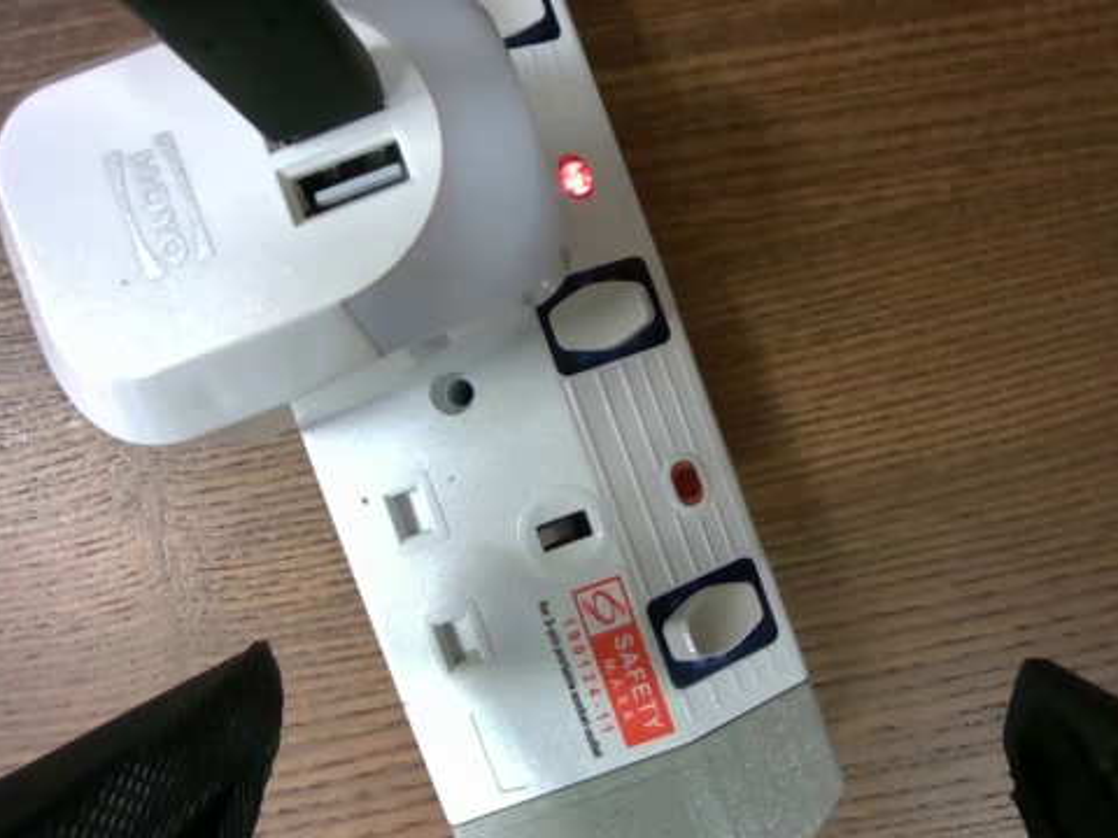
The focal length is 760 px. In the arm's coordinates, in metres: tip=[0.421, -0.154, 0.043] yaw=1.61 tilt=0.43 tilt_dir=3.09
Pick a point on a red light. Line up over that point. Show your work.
Red light: pixel (576, 178)
Where the gripper would land: (637, 632)
Gap right in the picture ≈ -0.010 m
Gap up in the picture ≈ 0.072 m
Picture right, in the arm's axes = (cos(yaw), sin(yaw)) = (cos(1.61), sin(1.61)) = (-0.039, 0.999)
Picture up, in the arm's axes = (-sin(yaw), cos(yaw)) = (-0.999, -0.039)
Move = gap right · picture right + gap up · picture up = -0.010 · (-0.039, 0.999) + 0.072 · (-0.999, -0.039) = (-0.072, -0.013) m
Goal = tip + move = (0.421, -0.154) + (-0.072, -0.013) = (0.349, -0.167) m
Distance to move = √((-0.072)² + (-0.013)²) = 0.073 m
Lined up before the move (within 0.02 m)? 0.073 ≥ 0.02, so no
